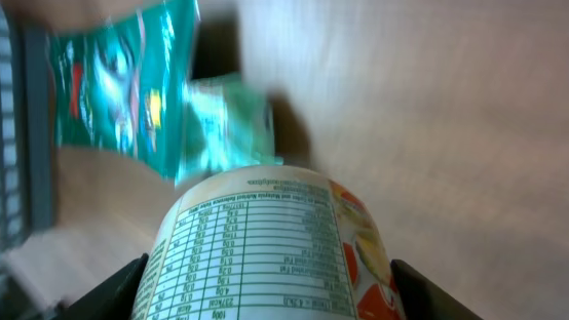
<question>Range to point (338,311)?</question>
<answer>6.2 centimetres</answer>
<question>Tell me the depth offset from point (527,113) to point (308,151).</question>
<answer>6.9 centimetres</answer>
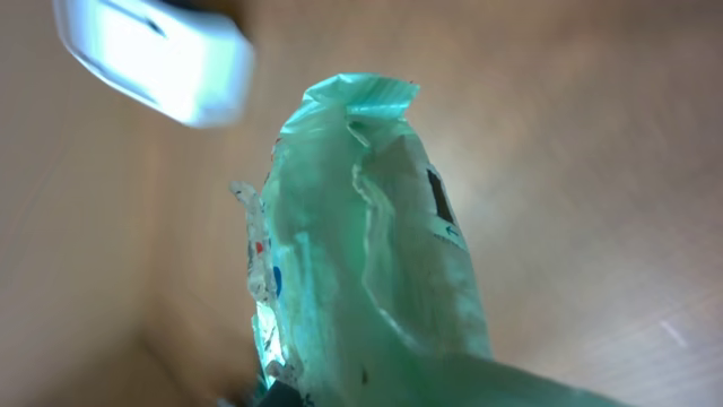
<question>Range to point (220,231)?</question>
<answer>47.6 centimetres</answer>
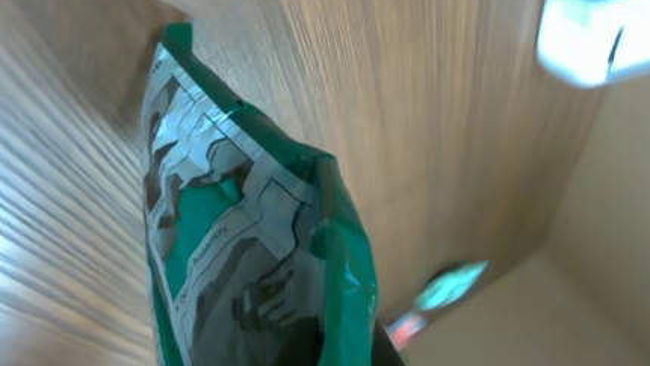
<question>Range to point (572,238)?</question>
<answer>89.3 centimetres</answer>
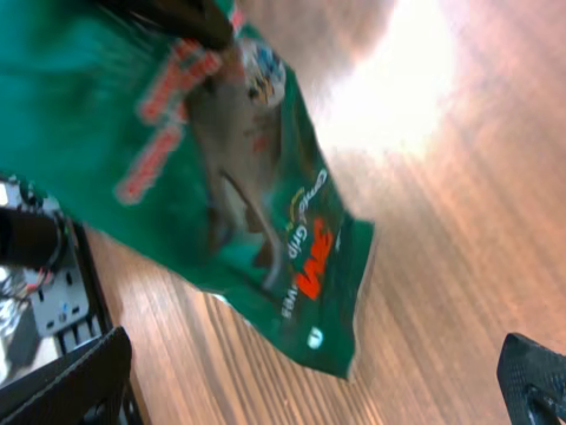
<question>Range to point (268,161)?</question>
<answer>20.4 centimetres</answer>
